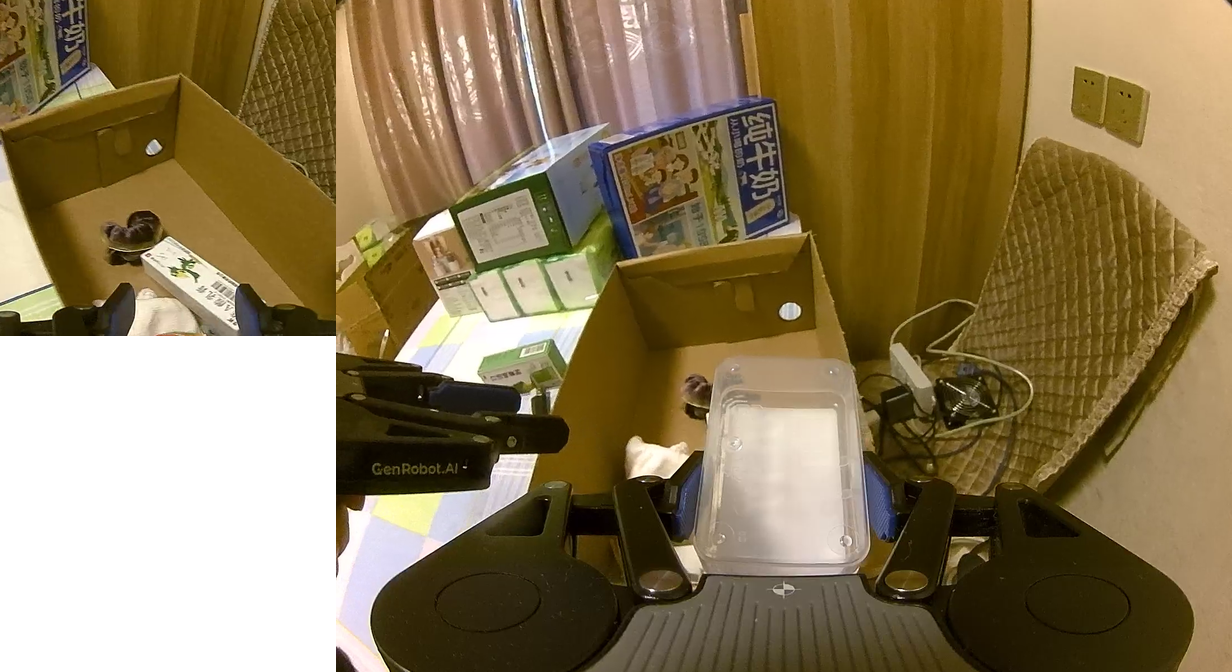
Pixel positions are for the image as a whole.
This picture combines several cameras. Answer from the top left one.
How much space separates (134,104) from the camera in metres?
0.393

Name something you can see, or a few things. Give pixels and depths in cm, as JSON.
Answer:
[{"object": "long white carton", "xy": [196, 278], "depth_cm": 31.4}, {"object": "cardboard box", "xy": [272, 168], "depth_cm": 32.4}, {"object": "white cloth", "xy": [156, 323], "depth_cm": 27.0}]

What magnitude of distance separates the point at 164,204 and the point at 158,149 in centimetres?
7.7

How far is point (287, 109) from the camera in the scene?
80.1 cm

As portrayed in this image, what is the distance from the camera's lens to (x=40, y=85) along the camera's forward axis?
0.547 m

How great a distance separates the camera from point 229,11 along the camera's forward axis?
2.702ft

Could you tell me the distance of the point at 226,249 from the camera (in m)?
0.392

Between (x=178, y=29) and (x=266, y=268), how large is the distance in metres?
0.601

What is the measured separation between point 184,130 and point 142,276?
187mm

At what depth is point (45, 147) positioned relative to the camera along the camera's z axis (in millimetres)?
361

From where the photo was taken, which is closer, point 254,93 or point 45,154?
point 45,154

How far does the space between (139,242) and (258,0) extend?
76.0cm

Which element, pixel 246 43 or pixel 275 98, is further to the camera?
pixel 246 43

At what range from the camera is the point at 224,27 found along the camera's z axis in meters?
0.850

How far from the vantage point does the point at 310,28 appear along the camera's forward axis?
27.13 inches

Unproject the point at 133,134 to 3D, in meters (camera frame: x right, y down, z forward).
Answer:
(-0.041, -0.040, 0.425)

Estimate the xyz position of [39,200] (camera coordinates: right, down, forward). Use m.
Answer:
(-0.152, 0.035, 0.402)

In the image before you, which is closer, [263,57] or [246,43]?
[263,57]
